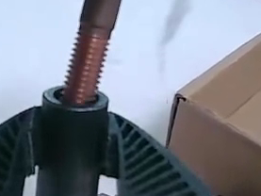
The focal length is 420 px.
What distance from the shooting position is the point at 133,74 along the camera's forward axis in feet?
1.039

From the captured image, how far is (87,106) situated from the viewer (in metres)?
0.120

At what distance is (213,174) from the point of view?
0.212 metres

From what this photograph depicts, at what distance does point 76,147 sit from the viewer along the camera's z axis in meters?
0.120

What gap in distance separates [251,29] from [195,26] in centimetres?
4.9

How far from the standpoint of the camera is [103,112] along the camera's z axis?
4.80 inches

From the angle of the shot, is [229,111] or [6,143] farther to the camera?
[229,111]

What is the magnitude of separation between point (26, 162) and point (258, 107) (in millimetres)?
204

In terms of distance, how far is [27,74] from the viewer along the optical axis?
0.309 metres

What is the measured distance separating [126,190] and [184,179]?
1.4 cm

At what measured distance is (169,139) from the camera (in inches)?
8.83

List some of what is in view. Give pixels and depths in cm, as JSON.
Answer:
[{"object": "sleeve", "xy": [68, 176], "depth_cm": 12.3}]

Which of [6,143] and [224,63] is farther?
[224,63]

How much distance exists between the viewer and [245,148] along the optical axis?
19.2 cm

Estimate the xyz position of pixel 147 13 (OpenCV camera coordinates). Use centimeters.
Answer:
(1.7, -8.2, 41.2)

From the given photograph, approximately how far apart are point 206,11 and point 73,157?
1.086 ft

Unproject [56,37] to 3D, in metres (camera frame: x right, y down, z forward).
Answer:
(-0.064, -0.053, 0.361)

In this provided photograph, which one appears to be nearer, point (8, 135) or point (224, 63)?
point (8, 135)
